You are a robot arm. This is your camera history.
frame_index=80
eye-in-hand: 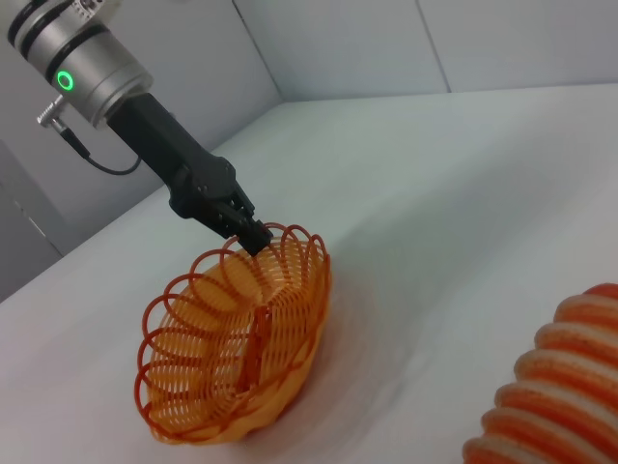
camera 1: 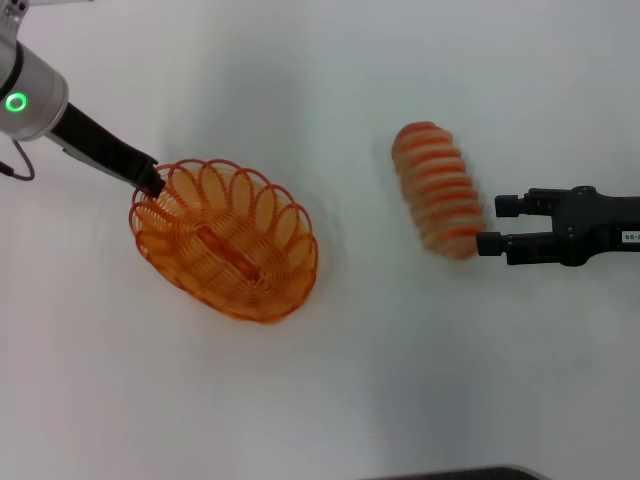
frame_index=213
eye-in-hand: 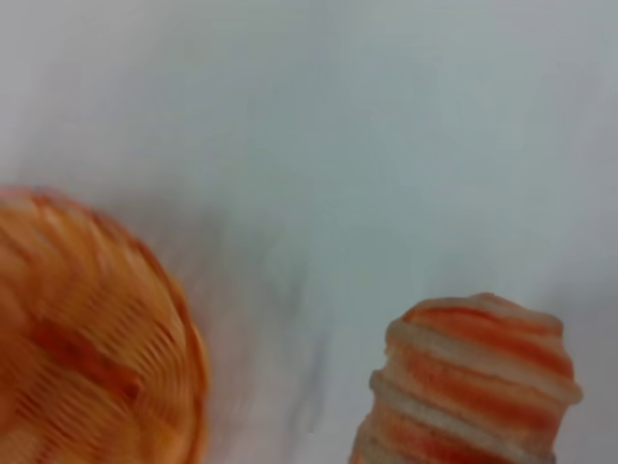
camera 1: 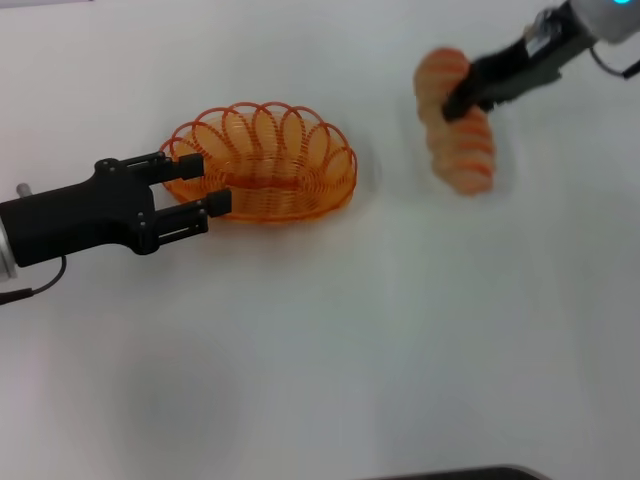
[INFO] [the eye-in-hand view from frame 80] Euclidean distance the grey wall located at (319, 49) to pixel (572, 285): 58.6 centimetres
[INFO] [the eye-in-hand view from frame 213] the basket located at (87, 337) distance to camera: 30.3 centimetres
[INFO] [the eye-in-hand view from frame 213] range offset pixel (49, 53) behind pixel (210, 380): 8.7 centimetres
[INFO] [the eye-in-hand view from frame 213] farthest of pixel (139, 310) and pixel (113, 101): pixel (113, 101)
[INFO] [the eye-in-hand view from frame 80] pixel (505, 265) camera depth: 35.9 centimetres
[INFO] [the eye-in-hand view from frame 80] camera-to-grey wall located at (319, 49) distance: 81.5 centimetres
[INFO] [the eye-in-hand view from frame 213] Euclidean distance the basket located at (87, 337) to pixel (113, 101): 13.9 centimetres
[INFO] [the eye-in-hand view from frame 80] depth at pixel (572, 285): 32.0 centimetres
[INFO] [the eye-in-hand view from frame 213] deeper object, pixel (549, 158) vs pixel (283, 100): pixel (283, 100)
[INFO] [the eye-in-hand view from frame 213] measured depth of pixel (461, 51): 28.7 centimetres
